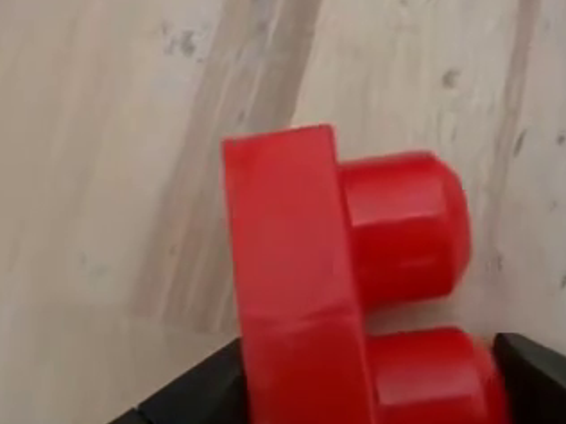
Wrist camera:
Can you see a red brick? True or false?
true
Checking: how far is the spot at (520, 145) from my camera right now? (Unit: centimeters) Round it. Tell me briefly.
Approximately 11 cm.
